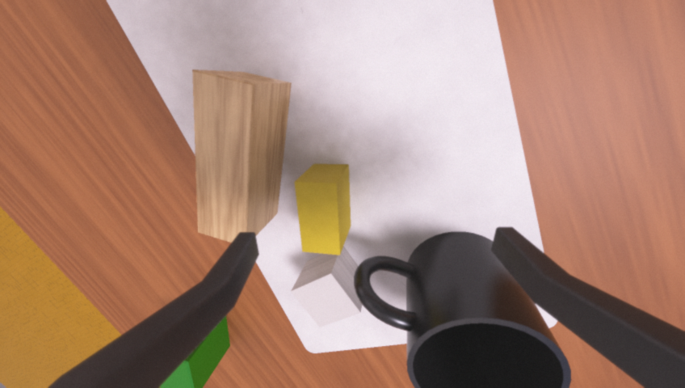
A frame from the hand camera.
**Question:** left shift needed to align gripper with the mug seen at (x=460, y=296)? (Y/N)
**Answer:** N.

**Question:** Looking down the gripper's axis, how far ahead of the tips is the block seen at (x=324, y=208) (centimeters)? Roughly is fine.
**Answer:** 5 cm.

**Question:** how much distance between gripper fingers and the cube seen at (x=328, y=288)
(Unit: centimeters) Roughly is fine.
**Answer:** 9 cm.

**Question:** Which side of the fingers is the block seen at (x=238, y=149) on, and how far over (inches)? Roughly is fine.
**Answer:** Left: 3 in.

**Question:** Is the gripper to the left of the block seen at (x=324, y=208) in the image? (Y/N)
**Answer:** N.

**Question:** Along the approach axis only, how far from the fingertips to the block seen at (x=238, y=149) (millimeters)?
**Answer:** 51 mm.

